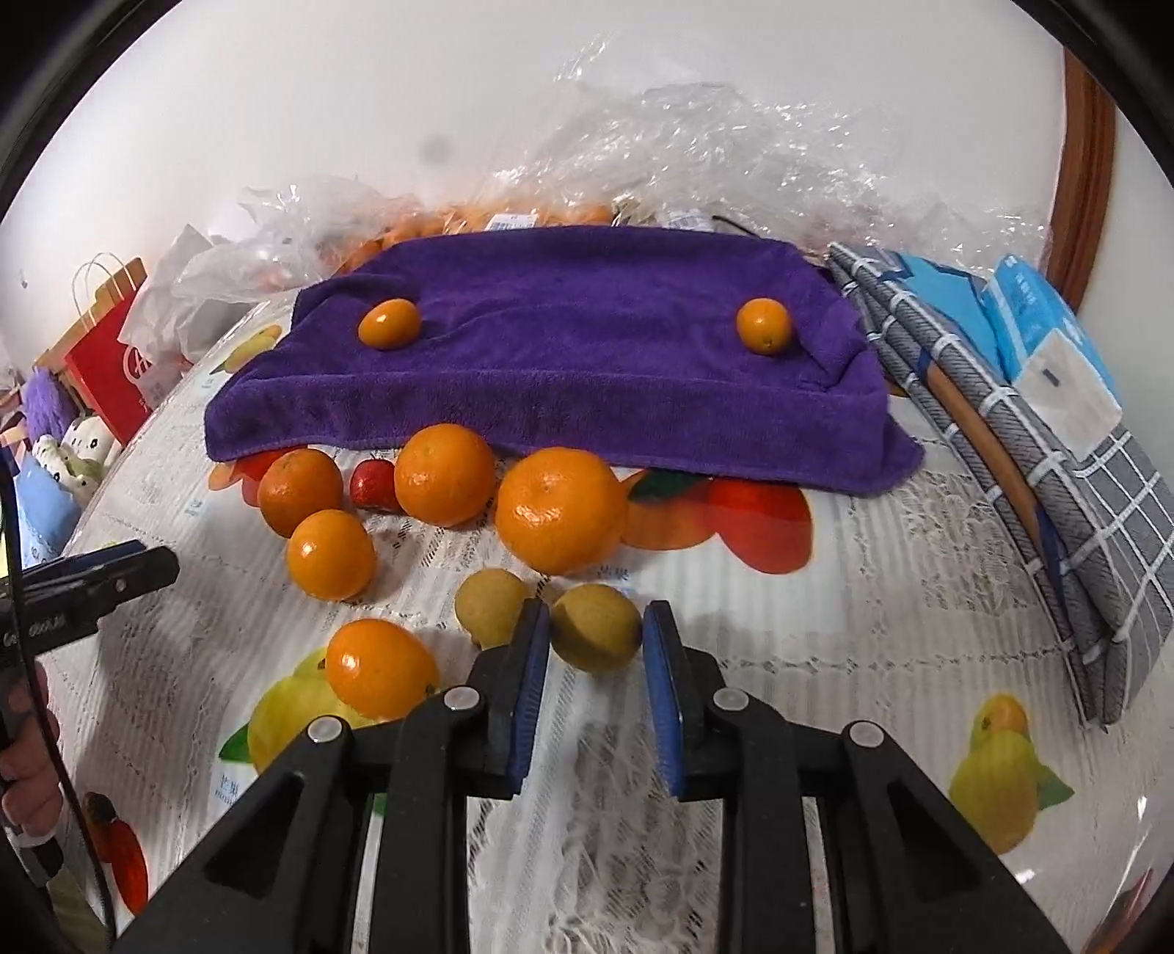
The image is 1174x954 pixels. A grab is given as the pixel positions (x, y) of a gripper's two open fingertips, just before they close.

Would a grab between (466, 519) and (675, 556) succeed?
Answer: Yes

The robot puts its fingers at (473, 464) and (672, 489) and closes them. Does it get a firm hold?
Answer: No

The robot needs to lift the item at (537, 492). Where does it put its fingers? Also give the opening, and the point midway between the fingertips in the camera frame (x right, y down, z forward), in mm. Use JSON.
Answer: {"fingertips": [[464, 520], [678, 555]], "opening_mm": 79, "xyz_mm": [-11, 13, 157]}

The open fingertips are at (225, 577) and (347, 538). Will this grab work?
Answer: No

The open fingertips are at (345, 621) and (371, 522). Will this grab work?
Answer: Yes

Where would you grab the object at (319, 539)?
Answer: [[271, 585], [418, 553]]

